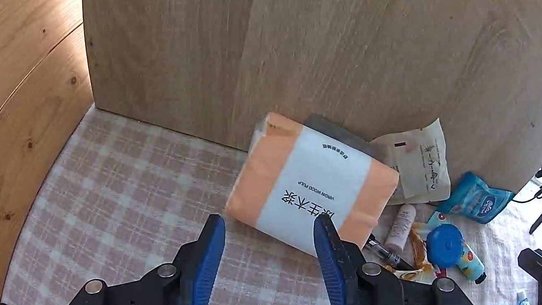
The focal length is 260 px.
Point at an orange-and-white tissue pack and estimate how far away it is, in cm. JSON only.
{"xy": [299, 174], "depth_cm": 17.4}
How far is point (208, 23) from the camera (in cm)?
17.1
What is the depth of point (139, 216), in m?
0.201
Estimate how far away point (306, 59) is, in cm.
17.9
